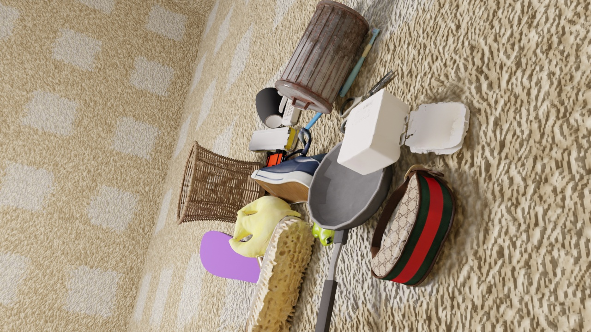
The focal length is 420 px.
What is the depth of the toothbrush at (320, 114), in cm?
98.0
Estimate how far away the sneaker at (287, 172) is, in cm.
94.2
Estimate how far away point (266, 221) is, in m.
0.887
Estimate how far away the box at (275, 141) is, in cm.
113.9
